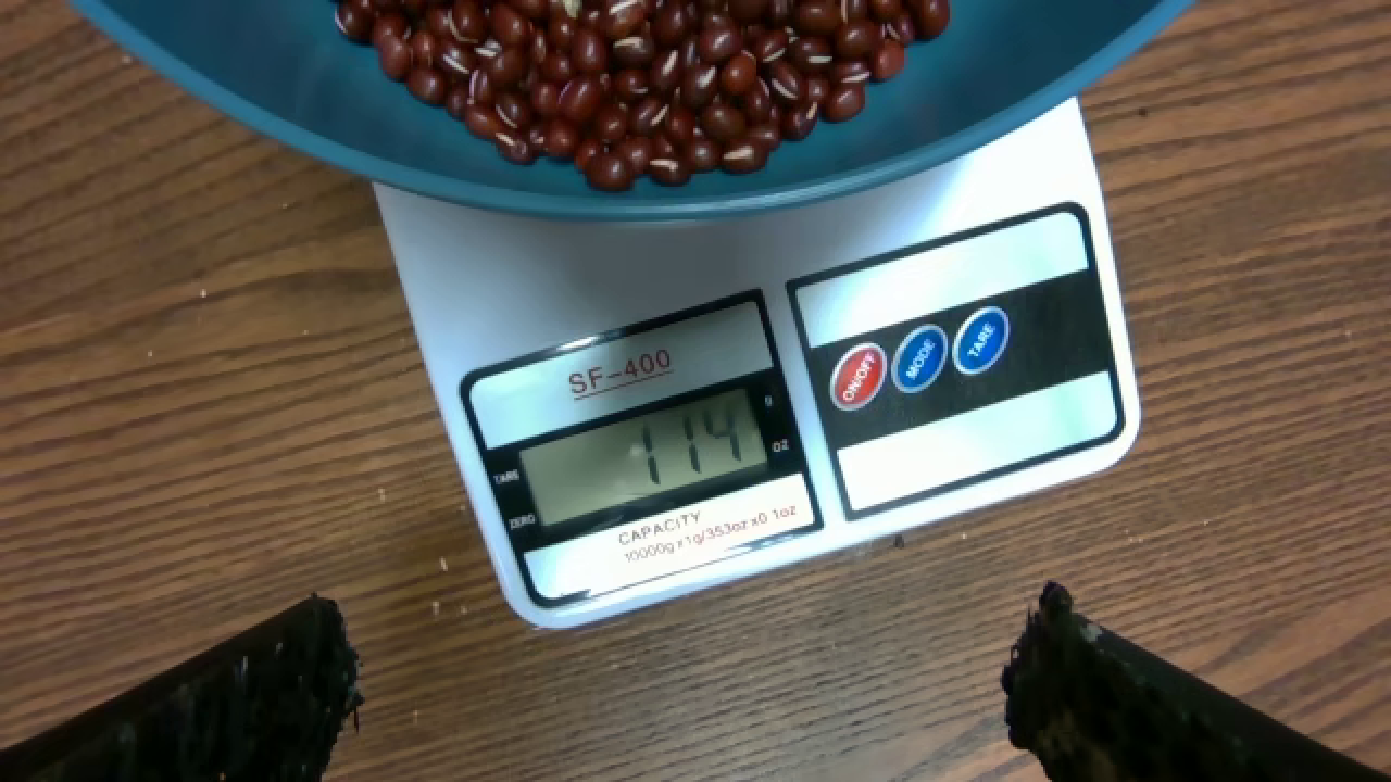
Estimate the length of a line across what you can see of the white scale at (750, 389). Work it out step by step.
True span ≈ 15.2 cm
Edge pixels: (442, 412), (1116, 282)
Span in the image = √((1116 - 442)² + (412 - 282)²) = 686 px
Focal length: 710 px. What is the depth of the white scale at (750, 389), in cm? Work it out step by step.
Distance = focal length × true span / span in the image = 710 × 15.2 / 686 = 15.7 cm
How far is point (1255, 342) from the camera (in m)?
0.179
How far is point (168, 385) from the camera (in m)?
0.170
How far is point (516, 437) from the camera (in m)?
0.154
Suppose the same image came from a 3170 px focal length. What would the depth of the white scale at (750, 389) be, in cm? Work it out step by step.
Distance = focal length × true span / span in the image = 3170 × 15.2 / 686 = 70.2 cm
